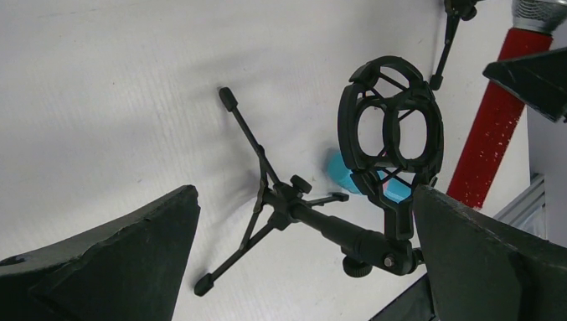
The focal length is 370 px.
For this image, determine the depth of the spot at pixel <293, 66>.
38.3 centimeters
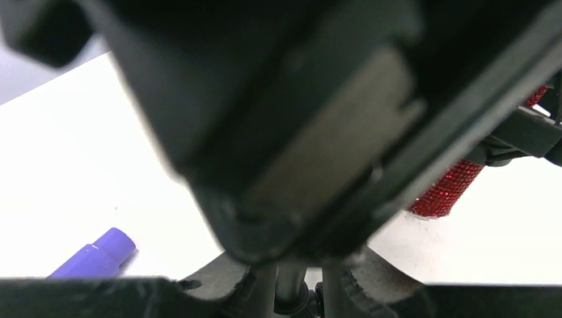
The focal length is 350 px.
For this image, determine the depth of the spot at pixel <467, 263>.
25.2 centimeters
